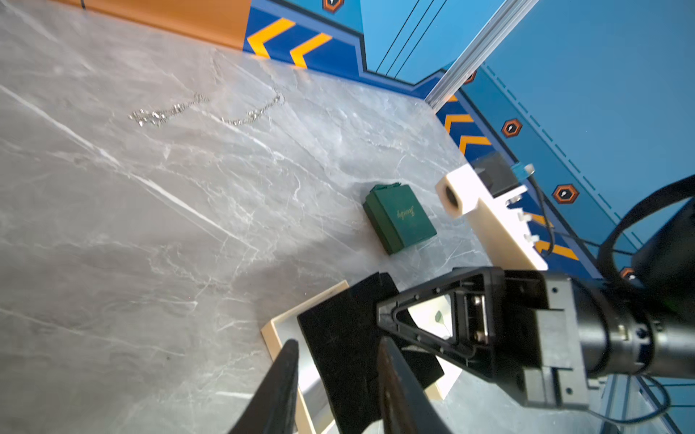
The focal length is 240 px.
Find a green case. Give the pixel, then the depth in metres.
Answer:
[400, 221], 0.335 metres

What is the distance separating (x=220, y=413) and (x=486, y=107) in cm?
81.6

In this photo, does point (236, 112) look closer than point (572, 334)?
No

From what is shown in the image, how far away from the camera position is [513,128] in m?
0.63

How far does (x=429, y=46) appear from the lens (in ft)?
2.02

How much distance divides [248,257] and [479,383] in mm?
322

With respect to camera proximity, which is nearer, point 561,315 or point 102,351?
point 561,315

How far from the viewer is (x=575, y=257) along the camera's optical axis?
56.6 centimetres

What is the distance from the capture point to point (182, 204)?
0.24 meters

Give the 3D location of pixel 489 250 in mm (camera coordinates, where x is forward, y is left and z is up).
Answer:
(190, -117, -27)

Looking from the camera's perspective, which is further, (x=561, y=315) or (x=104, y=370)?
(x=104, y=370)

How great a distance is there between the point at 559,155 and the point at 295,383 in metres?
0.74

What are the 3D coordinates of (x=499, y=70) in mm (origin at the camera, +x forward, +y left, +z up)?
(647, -424, 355)

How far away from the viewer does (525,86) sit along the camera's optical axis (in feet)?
1.99

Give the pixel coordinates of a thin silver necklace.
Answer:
(165, 114)

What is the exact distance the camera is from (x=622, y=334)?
14.5cm

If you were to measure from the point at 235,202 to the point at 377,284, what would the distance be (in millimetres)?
175

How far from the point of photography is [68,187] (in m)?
0.20

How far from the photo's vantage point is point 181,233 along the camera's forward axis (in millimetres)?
226
